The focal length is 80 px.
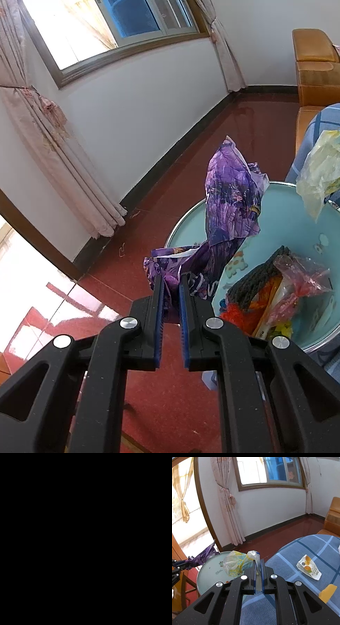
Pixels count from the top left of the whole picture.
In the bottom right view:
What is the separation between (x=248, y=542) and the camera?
142.7cm

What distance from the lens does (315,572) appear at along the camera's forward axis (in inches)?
6.57

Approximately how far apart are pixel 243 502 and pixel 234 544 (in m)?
0.696

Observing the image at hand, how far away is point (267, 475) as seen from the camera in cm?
106.7

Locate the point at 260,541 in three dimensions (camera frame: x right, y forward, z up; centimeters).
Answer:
(9.0, 141.3, -0.1)

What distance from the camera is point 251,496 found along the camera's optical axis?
3.572 feet

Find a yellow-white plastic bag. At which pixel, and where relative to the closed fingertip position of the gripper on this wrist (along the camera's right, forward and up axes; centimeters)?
[237, 561], offset (-3.5, 0.7, 0.1)

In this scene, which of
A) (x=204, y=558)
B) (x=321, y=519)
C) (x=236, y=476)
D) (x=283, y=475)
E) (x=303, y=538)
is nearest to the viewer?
(x=204, y=558)

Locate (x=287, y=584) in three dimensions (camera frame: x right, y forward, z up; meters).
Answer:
(0.032, 0.068, -0.045)

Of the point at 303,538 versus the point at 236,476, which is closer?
the point at 303,538

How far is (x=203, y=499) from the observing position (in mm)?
777

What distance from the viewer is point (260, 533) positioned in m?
1.493

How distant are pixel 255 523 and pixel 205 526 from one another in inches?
83.05

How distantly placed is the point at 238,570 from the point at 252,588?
78 mm

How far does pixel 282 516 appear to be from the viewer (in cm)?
160.3

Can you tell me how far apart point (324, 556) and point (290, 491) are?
1.743 m

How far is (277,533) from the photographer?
1.516 meters

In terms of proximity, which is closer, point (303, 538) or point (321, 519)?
point (303, 538)
